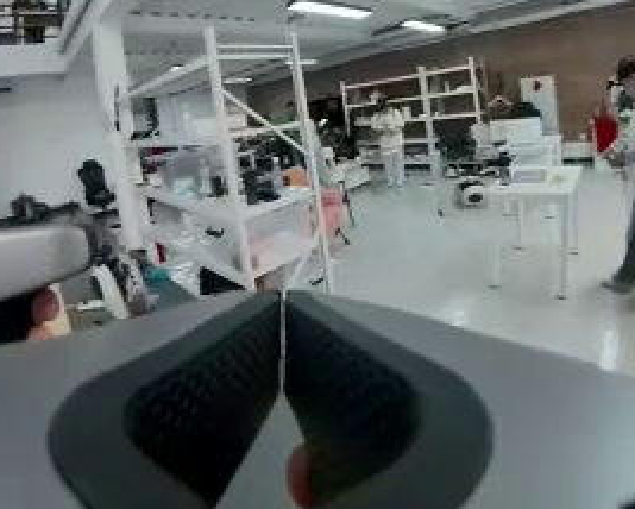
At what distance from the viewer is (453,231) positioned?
3.813m

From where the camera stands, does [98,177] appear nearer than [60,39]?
No

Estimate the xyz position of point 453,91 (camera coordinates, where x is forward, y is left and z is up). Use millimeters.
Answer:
(5353, -2327, 2550)

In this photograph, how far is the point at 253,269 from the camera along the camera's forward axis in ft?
6.647

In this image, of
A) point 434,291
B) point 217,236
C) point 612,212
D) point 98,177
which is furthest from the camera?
point 98,177

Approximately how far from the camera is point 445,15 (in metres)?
4.445

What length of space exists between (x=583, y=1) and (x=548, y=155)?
8.993ft

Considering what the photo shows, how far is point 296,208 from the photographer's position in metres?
2.213

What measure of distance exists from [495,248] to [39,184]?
22.249ft

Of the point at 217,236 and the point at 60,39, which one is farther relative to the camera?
the point at 60,39

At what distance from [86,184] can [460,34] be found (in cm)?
711.6

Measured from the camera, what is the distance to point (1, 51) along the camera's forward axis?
3.341 m

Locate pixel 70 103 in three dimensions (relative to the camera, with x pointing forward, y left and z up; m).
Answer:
(5.178, 4.488, 2.397)

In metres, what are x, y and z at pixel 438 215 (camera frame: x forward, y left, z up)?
(4.341, -1.476, 0.421)

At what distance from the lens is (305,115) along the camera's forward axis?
199.8 cm

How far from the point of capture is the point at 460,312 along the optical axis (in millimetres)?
2527

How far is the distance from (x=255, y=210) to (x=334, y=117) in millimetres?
4834

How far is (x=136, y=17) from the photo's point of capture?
3.108m

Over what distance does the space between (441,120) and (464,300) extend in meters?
4.216

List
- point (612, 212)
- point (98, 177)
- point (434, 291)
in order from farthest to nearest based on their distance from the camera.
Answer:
point (98, 177) → point (612, 212) → point (434, 291)

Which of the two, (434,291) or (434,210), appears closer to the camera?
(434,291)

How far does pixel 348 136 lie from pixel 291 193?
4.530m

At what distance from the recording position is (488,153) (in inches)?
210.08
